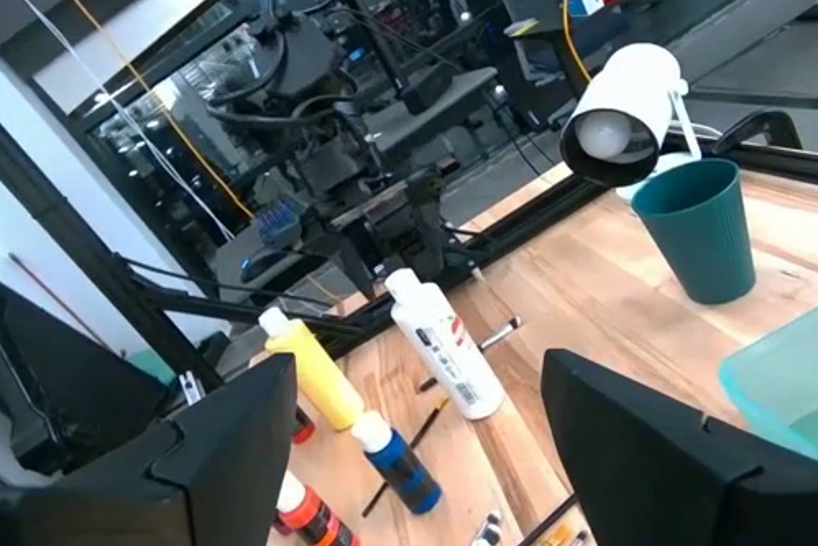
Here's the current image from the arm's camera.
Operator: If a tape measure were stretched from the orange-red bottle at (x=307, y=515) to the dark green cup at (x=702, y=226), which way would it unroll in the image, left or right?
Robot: Right
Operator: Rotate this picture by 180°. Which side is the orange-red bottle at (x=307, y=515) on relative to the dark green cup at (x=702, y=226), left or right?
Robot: Right
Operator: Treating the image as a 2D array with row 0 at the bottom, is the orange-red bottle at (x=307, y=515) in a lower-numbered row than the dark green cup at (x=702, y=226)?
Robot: Yes
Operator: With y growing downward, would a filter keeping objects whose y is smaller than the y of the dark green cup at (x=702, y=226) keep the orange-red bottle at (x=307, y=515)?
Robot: No
